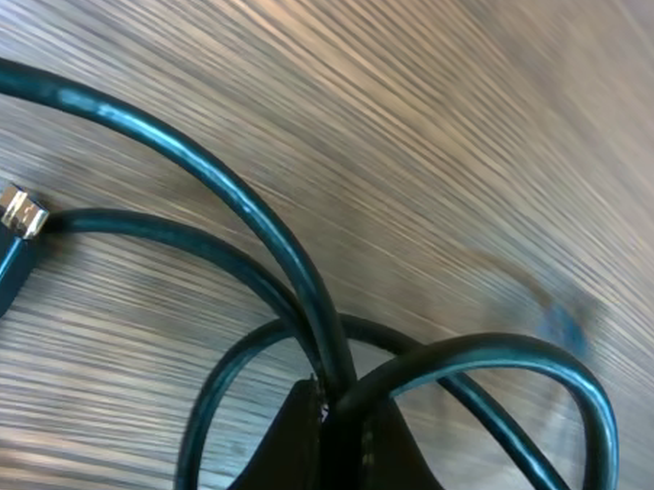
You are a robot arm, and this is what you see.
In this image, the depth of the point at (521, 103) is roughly 17.6 cm.
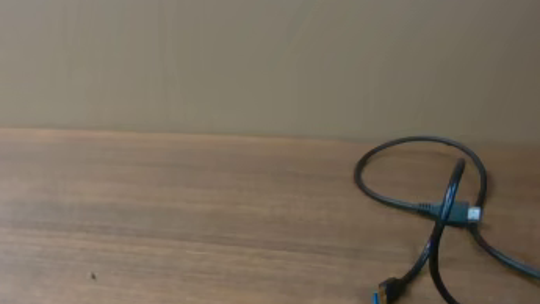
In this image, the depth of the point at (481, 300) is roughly 37.6 cm.
